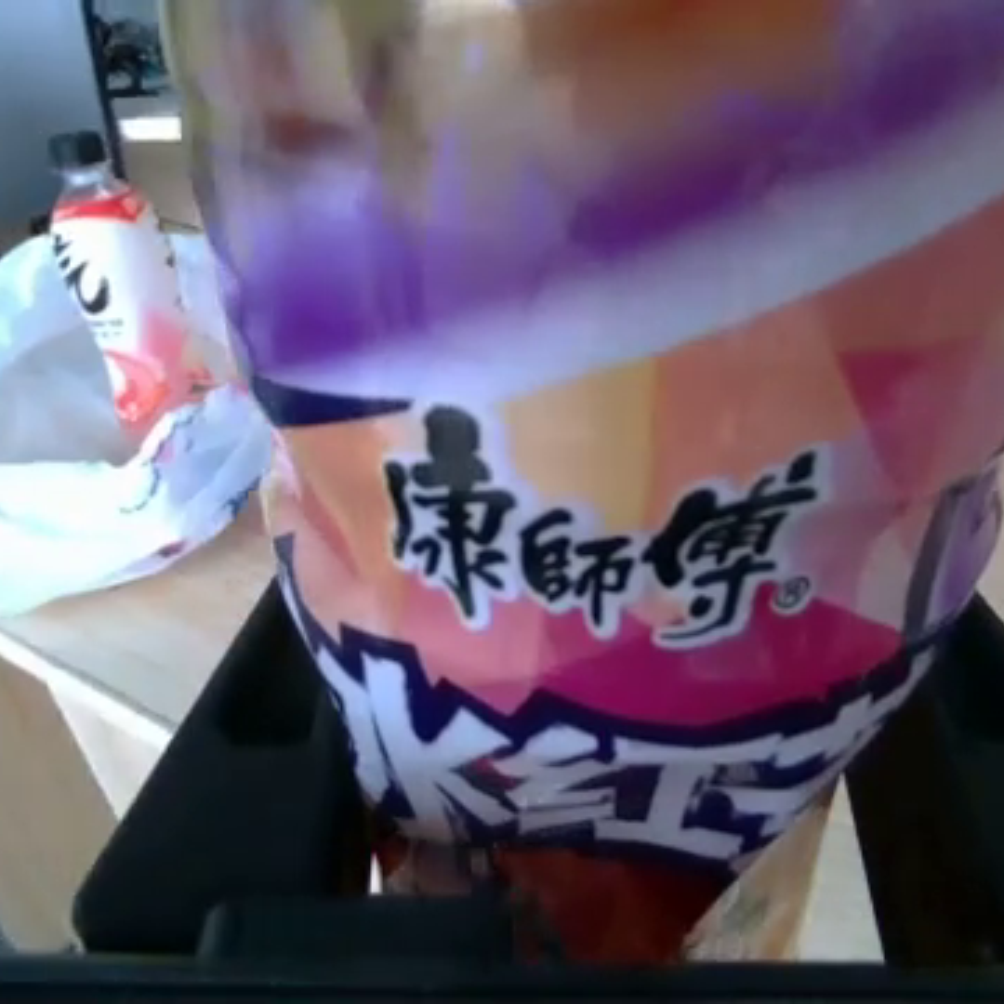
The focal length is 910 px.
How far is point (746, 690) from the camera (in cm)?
6.9
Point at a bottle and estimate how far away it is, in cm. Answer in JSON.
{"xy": [112, 252], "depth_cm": 53.9}
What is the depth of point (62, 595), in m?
0.462
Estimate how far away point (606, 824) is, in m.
0.076
